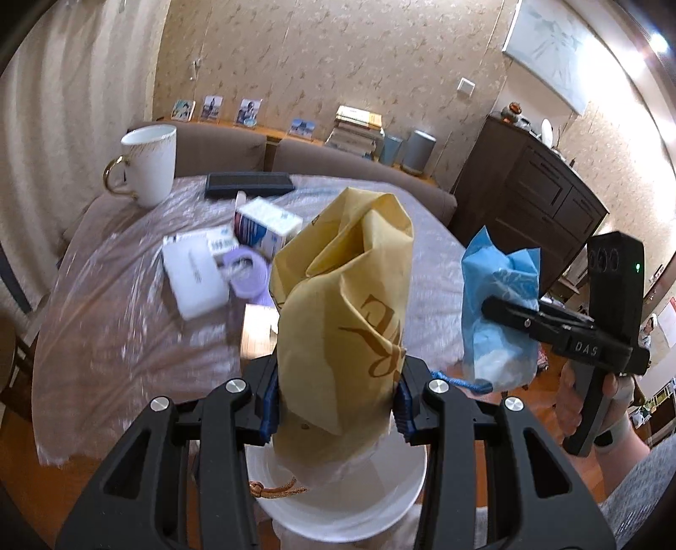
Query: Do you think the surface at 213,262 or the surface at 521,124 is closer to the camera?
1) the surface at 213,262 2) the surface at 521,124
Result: 1
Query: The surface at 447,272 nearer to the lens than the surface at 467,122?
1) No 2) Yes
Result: 2
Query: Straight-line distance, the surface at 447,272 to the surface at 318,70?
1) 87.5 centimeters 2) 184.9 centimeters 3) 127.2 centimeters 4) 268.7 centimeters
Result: 3
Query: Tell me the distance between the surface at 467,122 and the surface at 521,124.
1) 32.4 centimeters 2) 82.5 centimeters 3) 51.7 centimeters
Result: 1
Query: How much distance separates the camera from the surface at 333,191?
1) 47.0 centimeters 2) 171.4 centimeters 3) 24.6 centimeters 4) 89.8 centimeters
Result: 1
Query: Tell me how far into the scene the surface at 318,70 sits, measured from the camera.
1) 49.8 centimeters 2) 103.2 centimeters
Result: 2
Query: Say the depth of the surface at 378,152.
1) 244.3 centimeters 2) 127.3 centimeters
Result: 2
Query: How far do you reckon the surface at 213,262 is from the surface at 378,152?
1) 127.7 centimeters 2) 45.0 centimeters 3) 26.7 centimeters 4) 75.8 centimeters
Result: 1
